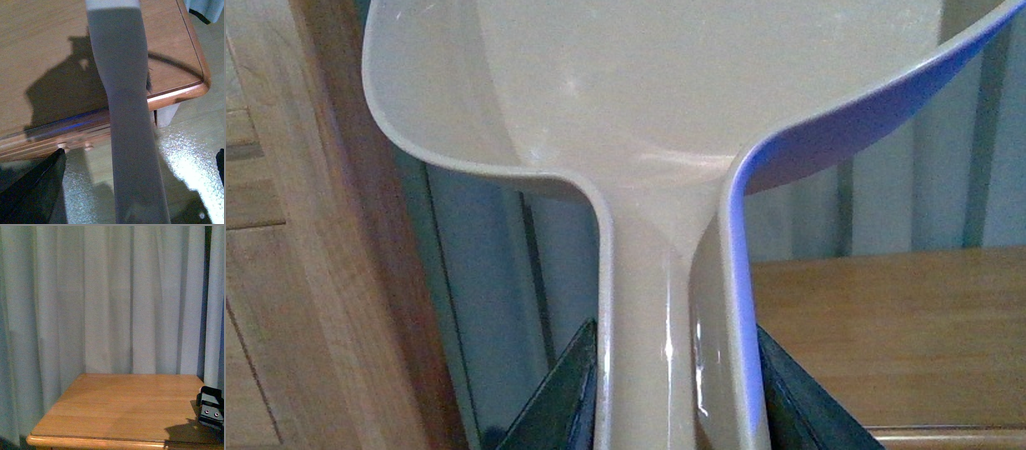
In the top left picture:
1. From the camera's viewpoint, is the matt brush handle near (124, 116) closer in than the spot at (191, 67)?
yes
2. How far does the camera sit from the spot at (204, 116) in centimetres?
59.3 cm
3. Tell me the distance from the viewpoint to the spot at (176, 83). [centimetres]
15.6 cm
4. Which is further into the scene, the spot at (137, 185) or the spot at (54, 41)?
the spot at (54, 41)
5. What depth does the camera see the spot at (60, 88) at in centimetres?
18.1 cm
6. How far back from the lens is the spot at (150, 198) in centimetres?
8.4 cm
